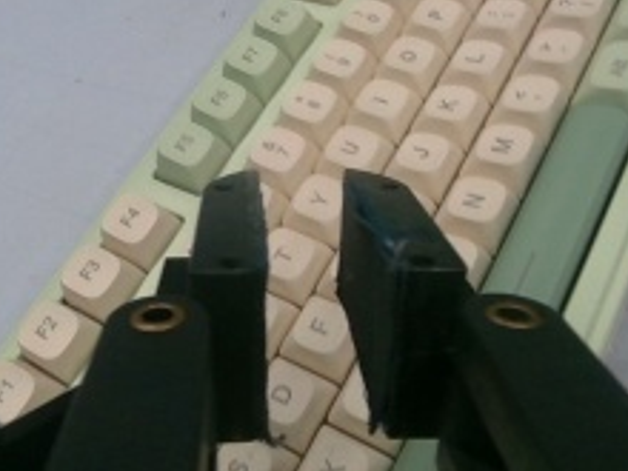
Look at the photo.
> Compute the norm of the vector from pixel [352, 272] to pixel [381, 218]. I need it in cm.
about 1.2 cm
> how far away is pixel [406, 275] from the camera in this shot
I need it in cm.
about 8.3 cm
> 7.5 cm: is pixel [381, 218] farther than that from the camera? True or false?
true
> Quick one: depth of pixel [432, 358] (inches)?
about 3.4 in
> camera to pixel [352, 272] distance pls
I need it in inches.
about 4.1 in
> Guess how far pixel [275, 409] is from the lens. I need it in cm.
about 14.1 cm
